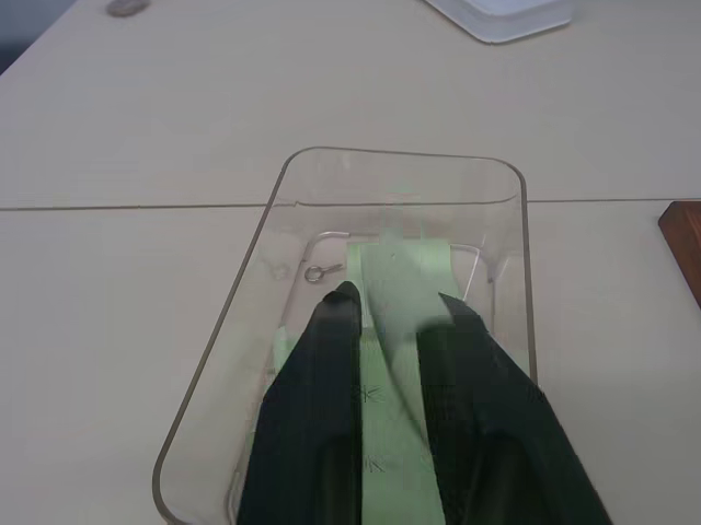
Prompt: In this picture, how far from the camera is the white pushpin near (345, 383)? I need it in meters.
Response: white pushpin not found

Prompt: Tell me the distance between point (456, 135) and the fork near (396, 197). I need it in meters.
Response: not found

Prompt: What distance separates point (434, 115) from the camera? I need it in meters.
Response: 0.293

